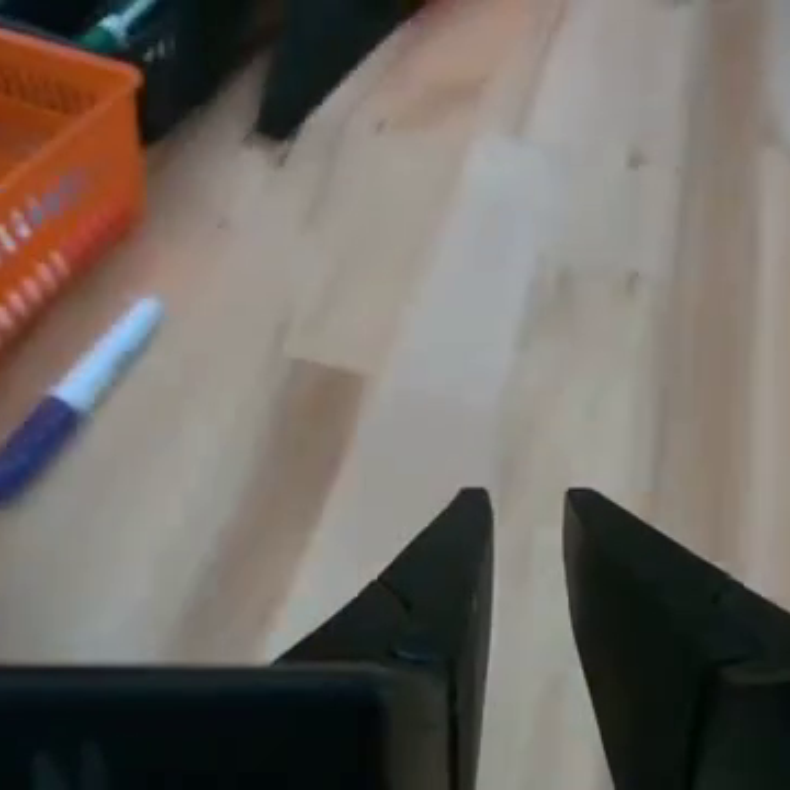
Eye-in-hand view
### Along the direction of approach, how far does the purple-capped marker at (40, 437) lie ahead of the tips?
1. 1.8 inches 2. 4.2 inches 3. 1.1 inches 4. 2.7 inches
2.

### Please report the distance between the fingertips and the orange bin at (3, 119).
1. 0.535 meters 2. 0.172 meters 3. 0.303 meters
3.

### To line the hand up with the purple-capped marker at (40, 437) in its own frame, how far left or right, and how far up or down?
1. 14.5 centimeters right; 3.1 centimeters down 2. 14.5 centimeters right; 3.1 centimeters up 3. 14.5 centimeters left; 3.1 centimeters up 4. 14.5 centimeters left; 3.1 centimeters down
4.

